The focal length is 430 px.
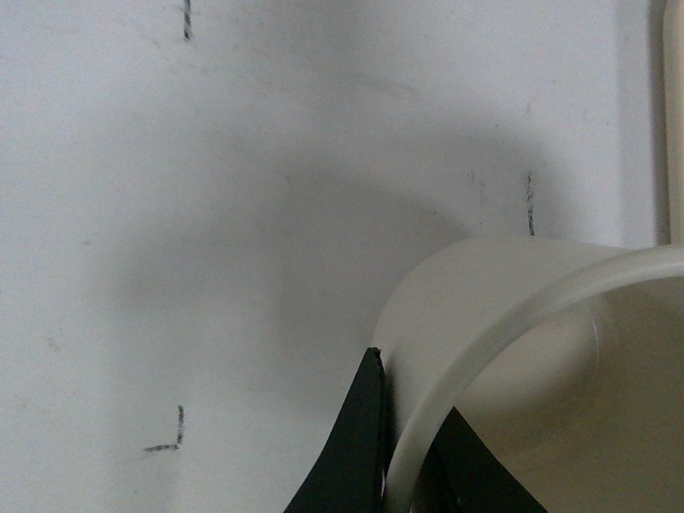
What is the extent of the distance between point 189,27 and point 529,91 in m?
0.135

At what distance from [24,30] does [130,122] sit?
5.1 centimetres

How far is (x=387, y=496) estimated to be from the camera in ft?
0.220

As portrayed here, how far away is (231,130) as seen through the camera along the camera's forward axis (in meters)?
0.158

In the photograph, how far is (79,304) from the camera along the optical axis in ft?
0.489

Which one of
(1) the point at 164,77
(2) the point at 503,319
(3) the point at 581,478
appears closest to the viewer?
(2) the point at 503,319

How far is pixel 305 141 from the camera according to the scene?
0.526 ft

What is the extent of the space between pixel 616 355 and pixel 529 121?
3.68 inches

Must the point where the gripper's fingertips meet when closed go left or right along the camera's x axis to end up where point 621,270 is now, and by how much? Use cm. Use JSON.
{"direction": "right", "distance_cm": 3.2}

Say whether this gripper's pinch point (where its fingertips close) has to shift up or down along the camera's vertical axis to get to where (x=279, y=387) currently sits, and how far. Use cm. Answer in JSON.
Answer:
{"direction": "down", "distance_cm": 2.3}

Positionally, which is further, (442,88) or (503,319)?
(442,88)

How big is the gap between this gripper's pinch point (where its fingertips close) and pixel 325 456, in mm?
38

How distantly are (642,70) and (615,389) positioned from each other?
0.131 m

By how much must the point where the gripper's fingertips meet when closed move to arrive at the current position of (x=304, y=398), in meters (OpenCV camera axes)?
(-0.022, 0.027, 0.052)

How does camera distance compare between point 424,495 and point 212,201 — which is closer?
point 424,495

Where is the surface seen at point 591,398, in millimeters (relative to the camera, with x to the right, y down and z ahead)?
(88, 47, 148)

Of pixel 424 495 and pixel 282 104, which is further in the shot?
pixel 282 104

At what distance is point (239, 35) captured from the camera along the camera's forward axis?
0.162 meters

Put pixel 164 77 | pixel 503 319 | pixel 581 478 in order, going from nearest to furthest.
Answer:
pixel 503 319 < pixel 581 478 < pixel 164 77

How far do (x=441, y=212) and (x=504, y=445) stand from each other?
88mm

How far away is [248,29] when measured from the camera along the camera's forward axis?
162 mm

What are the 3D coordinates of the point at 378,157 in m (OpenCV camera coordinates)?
(0.014, -0.040, 0.162)

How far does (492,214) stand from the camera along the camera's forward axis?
165 mm

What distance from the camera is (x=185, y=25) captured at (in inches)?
6.30

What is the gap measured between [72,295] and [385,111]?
5.22 inches

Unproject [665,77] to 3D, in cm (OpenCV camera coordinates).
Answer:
(13.3, -7.6, 17.4)

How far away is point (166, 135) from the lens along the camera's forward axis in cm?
15.6
